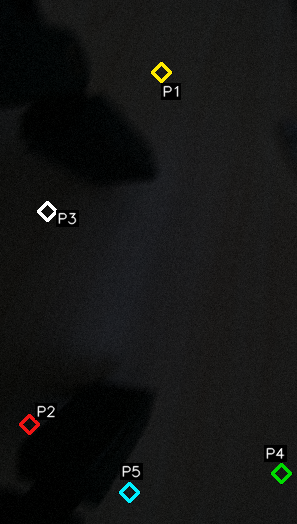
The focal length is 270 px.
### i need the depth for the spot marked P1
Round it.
12 cm

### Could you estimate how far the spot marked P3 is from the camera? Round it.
10 cm

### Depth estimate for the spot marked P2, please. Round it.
9 cm

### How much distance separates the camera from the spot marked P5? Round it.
11 cm

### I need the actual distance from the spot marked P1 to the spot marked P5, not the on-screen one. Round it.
18 cm

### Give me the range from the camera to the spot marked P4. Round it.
16 cm

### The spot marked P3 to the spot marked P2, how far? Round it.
8 cm

